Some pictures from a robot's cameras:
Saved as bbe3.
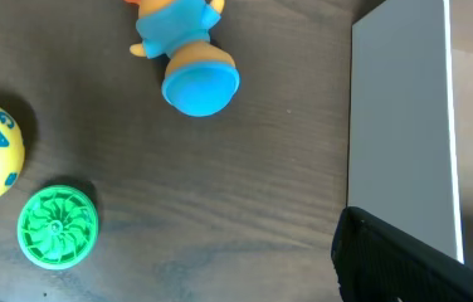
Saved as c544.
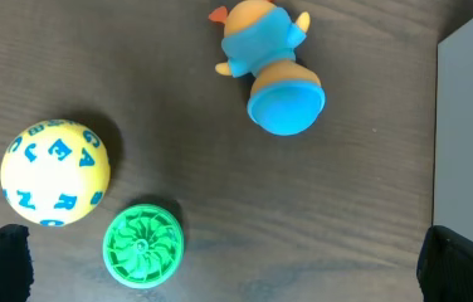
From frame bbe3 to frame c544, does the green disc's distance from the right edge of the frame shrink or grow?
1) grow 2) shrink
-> 2) shrink
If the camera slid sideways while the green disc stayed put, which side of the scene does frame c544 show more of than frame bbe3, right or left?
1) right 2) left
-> 2) left
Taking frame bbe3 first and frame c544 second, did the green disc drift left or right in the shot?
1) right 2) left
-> 1) right
